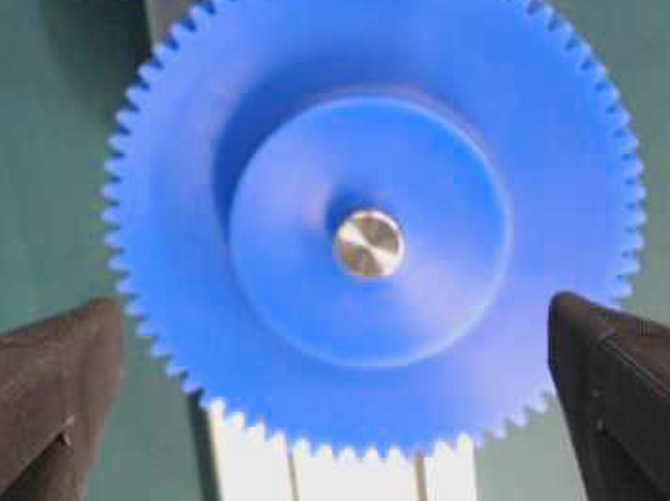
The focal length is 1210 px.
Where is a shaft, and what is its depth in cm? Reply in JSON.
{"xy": [367, 243], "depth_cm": 16.1}
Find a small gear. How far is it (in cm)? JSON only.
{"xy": [374, 198], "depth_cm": 16.1}
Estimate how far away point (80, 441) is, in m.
0.15
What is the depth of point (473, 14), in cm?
16.6
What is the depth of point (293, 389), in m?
0.17
